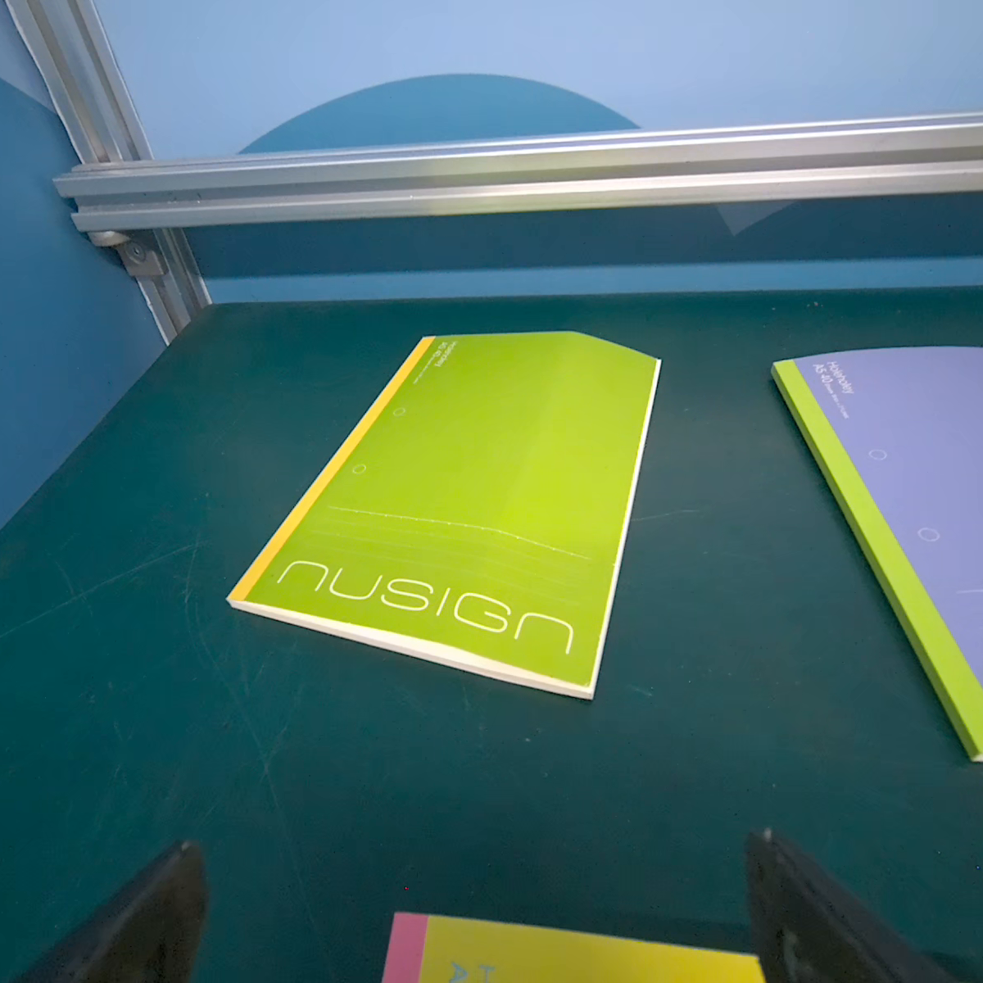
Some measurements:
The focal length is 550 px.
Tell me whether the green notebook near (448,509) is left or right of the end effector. left
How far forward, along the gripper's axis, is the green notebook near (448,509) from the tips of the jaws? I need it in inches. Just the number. 6.3
